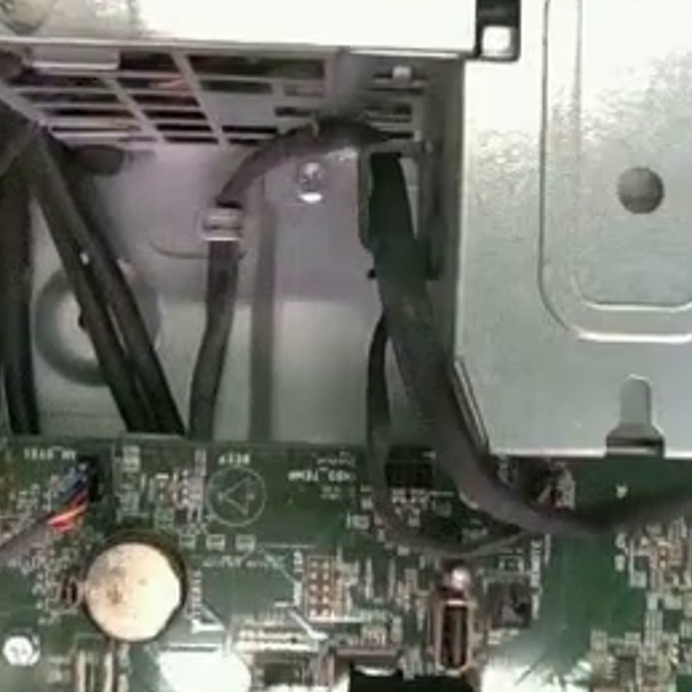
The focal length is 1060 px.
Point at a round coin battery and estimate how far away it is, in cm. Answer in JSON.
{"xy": [132, 586], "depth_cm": 21.6}
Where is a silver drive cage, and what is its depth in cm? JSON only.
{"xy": [645, 62], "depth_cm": 14.2}
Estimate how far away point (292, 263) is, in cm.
23.7
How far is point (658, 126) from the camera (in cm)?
14.2
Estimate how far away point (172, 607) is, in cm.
21.6
